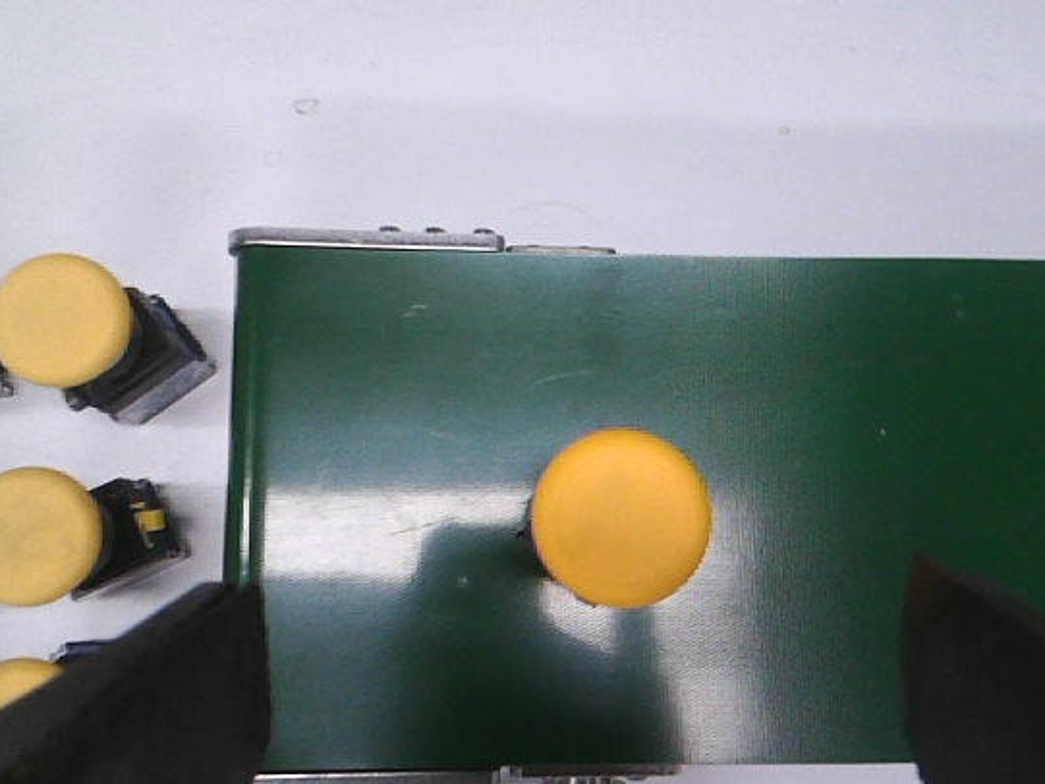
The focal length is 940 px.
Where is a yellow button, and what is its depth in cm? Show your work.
Position in the image: (621, 503)
Edge pixels: (546, 468), (694, 566)
Apparent size = √((694 - 546)² + (566 - 468)²) = 178 px
Physical size ≈ 3.5 cm
Depth = focal length · physical size / apparent size = 940 · 3.5 / 178 = 18.5 cm
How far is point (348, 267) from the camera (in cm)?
25.2
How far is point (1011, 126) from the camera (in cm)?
37.4
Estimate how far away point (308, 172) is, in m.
0.35
